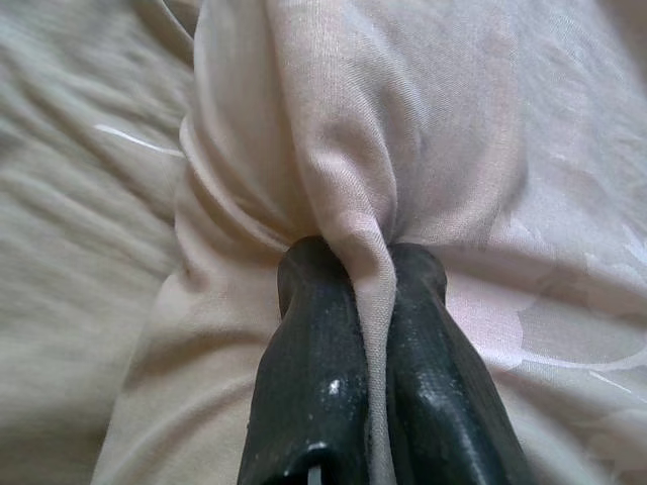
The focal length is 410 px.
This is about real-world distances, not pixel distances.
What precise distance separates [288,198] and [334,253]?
20 millimetres

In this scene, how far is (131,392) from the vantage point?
0.122 meters

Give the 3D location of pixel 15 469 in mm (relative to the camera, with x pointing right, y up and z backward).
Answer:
(-100, -73, -128)

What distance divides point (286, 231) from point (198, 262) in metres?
0.040

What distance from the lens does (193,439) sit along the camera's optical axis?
0.094m

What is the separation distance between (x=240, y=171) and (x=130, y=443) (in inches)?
3.07

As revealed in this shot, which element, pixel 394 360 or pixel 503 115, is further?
pixel 503 115

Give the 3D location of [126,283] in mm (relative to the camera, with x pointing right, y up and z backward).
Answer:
(-76, -16, -152)

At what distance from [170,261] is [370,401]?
0.406ft

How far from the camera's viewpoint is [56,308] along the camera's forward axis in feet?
0.464

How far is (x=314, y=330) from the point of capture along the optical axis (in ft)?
0.201

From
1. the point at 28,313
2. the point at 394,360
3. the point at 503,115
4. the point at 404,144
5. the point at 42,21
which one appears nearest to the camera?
the point at 394,360

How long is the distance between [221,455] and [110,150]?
129 millimetres

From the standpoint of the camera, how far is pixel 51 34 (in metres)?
0.161

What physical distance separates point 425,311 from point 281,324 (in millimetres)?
23

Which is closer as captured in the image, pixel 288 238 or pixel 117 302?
pixel 288 238

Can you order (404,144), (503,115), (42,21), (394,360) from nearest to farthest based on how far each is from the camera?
(394,360) < (404,144) < (503,115) < (42,21)

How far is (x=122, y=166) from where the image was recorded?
16.3cm

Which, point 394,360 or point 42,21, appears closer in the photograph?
point 394,360

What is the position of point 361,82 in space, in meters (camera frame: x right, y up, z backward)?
(0.006, 0.029, -0.073)

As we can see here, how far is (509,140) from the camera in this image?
11.0 centimetres

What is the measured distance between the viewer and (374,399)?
6.1cm

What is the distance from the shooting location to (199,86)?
118 millimetres
